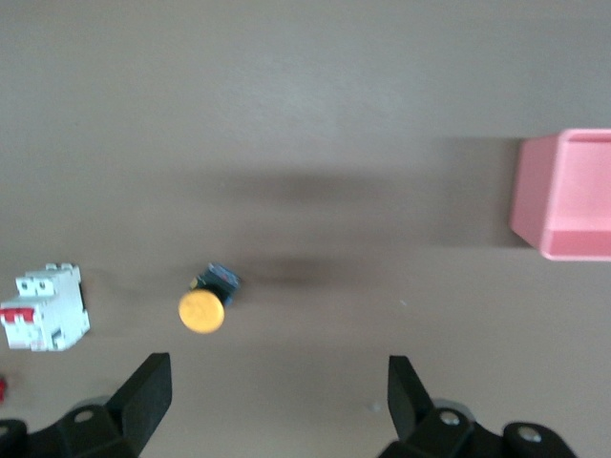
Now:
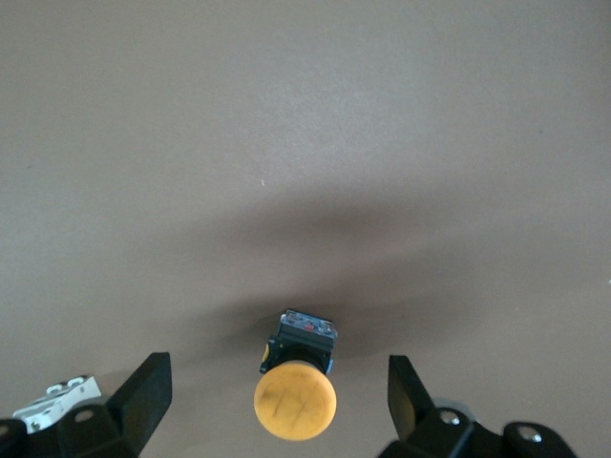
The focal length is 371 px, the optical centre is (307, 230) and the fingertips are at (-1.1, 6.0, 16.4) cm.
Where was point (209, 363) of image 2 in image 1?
[157, 280]
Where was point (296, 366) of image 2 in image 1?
[207, 294]
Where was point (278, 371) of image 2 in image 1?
[197, 293]
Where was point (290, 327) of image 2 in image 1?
[213, 274]
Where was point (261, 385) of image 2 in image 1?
[185, 297]
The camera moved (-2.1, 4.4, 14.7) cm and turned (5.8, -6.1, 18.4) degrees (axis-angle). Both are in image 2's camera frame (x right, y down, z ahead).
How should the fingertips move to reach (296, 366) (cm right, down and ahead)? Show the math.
Match in image 1: (207, 294)
Lens distortion: small
With the camera's turn undone = (207, 294) rotated by (-5.8, 6.1, -18.4) degrees = (277, 354)
Parallax in x = 277 - 296 = -19 px
Pixels from centre = 277 - 307 = -30 px
Depth = (focal length * move right - pixels from centre * move ahead) / parallax = (371 * (-2.1) - (-30) * 14.7) / (-19) = (-779.1 - (-441)) / (-19) = -338.1 / (-19) = 17.8 cm
Right of the camera = (x - centre x) * depth / focal length = (296 - 307) * 17.8 / 371 = -0.5 cm
Down from the camera = (y - centre y) * depth / focal length = (366 - 230) * 17.8 / 371 = 6.5 cm
From the fingertips = (right, down, depth) - fingertips = (-0.5, 6.5, 17.8) - (-1.1, 6.0, 16.4) = (0.6, 0.5, 1.4) cm
Would closing now pinch that exact spot? maybe
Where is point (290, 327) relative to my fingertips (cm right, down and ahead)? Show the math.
Match in image 1: (213, 274)
Lens distortion: small, but the shift is too small to rely on once the turn is undone
Estimated depth ~ 21.7 cm
Right of the camera = (x - centre x) * depth / focal length = (290 - 307) * 21.7 / 371 = -1.0 cm
Down from the camera = (y - centre y) * depth / focal length = (327 - 230) * 21.7 / 371 = 5.7 cm
From the fingertips = (right, down, depth) - fingertips = (-1.0, 5.7, 21.7) - (-1.1, 6.0, 16.4) = (0.1, -0.3, 5.3) cm
Would closing now pinch that exact spot? no
